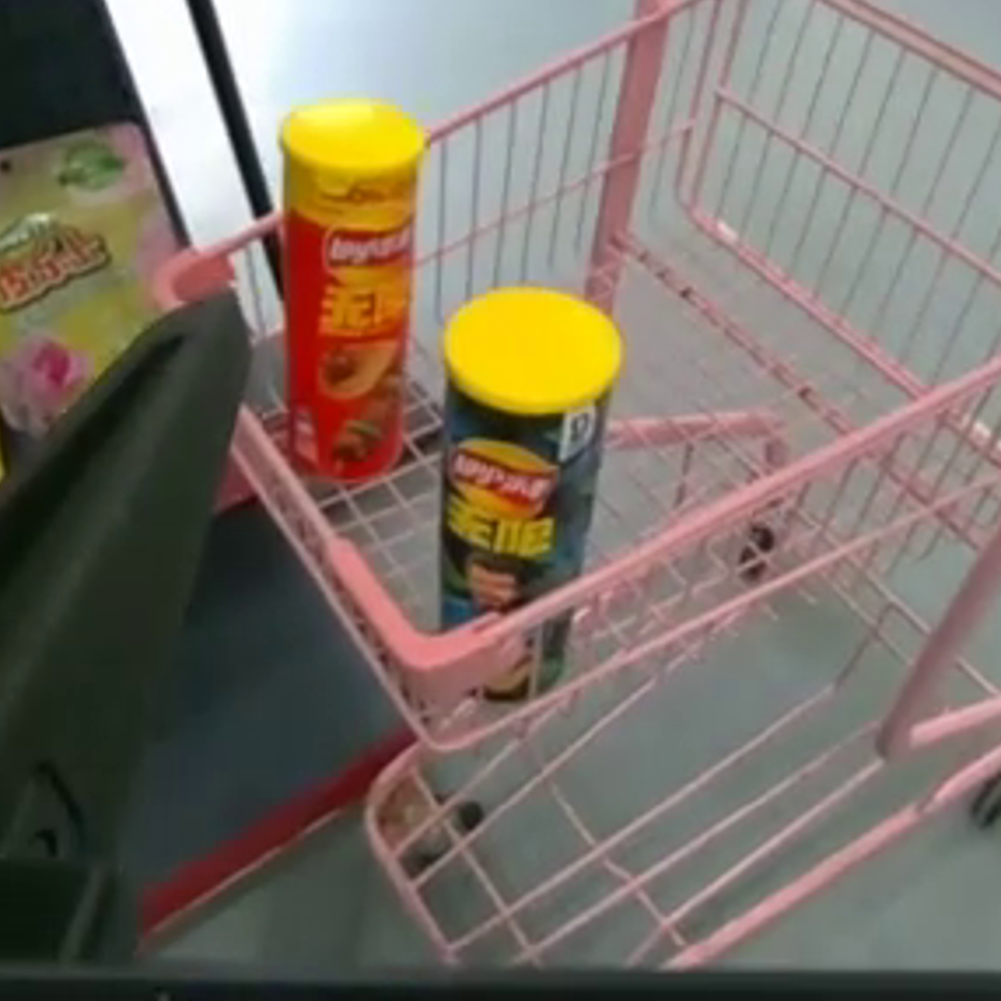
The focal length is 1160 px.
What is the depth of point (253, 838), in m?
1.020
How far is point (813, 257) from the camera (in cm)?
158.5
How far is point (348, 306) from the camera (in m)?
0.574
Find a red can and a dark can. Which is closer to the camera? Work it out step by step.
Red can: pixel (348, 285), depth: about 56.7 cm
Dark can: pixel (523, 474), depth: about 43.9 cm
Depths: 43.9 < 56.7
Closer: dark can
